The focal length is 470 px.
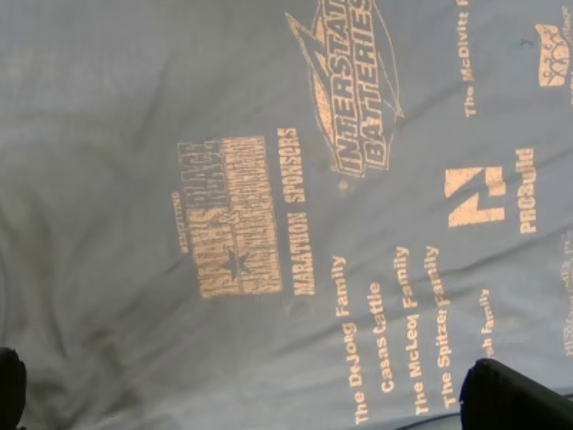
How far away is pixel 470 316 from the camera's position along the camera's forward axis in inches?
11.47

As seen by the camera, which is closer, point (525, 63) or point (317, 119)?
point (317, 119)

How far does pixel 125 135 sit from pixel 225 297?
0.103 metres

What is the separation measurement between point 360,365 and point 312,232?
85mm

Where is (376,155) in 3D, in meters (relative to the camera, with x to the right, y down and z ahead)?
(0.050, -0.034, 0.267)

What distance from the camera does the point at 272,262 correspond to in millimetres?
256

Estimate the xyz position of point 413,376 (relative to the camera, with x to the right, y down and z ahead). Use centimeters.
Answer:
(7.5, 9.6, 28.3)

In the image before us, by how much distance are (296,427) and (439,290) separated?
0.381 feet

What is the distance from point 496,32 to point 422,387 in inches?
8.65

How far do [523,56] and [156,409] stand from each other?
30.2 cm

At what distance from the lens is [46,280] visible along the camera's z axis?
0.232 metres

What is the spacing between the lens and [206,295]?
25.1cm

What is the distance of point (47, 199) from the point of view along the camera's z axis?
23.5cm

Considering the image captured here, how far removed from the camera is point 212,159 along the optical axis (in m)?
0.247

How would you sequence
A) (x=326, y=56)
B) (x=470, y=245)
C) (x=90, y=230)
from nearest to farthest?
(x=90, y=230)
(x=326, y=56)
(x=470, y=245)

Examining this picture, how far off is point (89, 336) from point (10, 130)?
0.376 ft

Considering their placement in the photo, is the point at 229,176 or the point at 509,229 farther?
the point at 509,229

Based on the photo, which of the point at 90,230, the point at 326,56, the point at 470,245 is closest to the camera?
the point at 90,230

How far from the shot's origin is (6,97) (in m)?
0.225

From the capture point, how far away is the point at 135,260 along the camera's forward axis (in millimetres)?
241

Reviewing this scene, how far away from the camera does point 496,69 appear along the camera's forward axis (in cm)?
29.3

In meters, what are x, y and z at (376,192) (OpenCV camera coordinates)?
(0.050, -0.013, 0.269)

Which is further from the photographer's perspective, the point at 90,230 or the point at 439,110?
the point at 439,110
